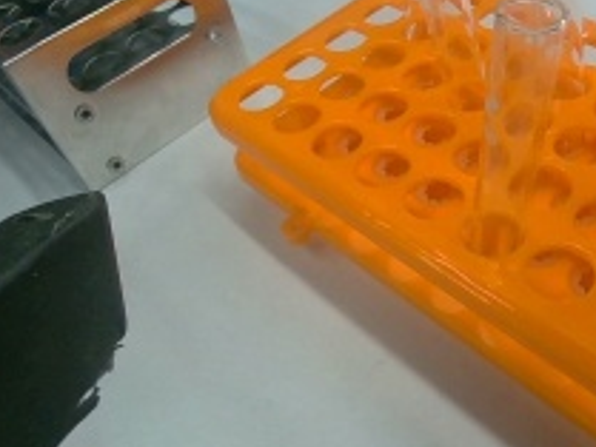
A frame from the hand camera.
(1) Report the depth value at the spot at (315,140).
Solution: 8.5 inches
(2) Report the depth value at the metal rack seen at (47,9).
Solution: 10.9 inches
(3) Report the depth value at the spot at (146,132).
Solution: 12.1 inches
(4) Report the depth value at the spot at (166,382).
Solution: 8.9 inches
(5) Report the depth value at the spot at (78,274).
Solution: 3.2 inches
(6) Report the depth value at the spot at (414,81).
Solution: 9.1 inches
